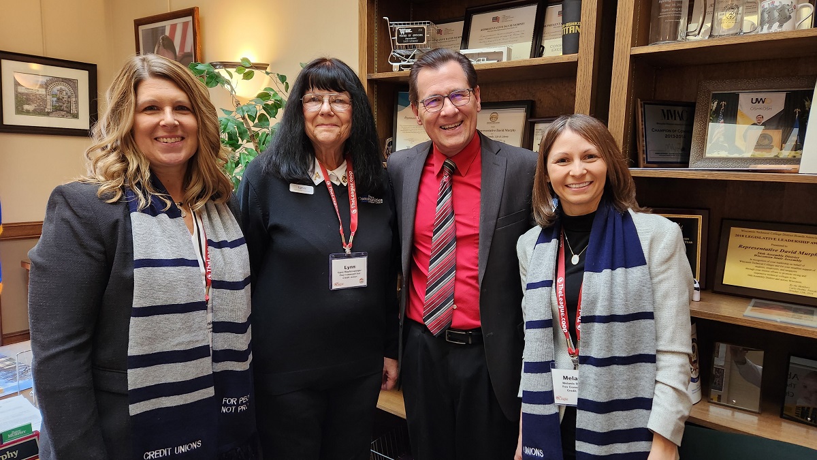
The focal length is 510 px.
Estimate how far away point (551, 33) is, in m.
2.078
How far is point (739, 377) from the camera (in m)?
1.806
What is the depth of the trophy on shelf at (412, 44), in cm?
226.0
